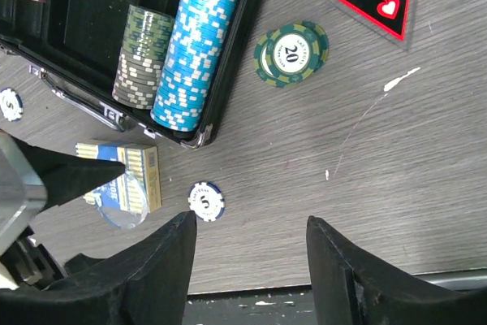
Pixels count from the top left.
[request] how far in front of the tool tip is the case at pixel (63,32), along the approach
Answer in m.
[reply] 0.254
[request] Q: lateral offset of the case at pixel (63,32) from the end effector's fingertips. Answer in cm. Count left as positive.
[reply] 19.1
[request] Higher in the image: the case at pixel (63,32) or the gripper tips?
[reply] the case at pixel (63,32)
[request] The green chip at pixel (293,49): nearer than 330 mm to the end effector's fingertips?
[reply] yes
